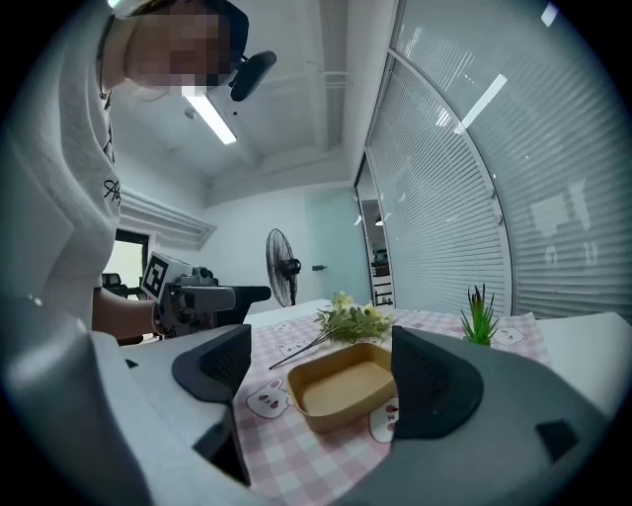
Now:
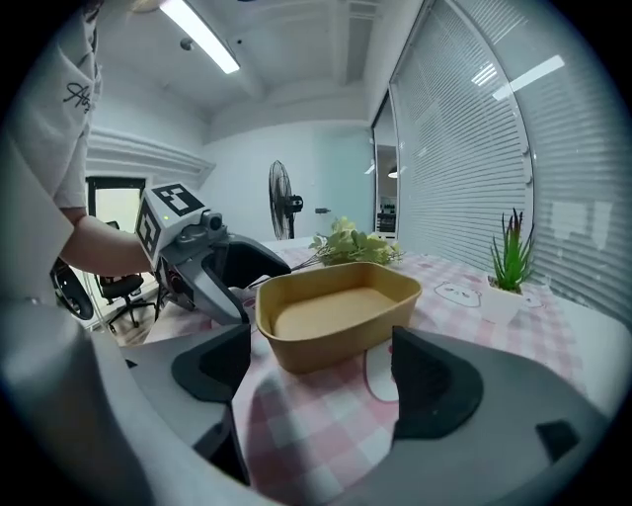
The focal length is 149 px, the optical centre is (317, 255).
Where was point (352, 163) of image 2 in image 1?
[341, 220]
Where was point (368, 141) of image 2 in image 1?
[353, 199]
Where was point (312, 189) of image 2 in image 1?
[308, 248]
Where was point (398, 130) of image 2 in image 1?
[377, 185]
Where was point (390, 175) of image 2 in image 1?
[377, 224]
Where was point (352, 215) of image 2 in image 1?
[348, 269]
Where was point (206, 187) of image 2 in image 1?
[207, 247]
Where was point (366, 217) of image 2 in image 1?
[361, 267]
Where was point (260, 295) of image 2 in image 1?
[288, 383]
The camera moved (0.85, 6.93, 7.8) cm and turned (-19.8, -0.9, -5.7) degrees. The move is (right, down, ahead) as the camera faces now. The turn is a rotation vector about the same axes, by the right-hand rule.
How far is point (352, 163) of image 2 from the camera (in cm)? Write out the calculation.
Match in image 1: (341, 220)
Lens distortion: too large to triangulate
Estimated depth: about 200.8 cm
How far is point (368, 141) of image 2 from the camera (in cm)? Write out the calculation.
Match in image 1: (353, 199)
Lens distortion: too large to triangulate
Estimated depth: about 188.3 cm
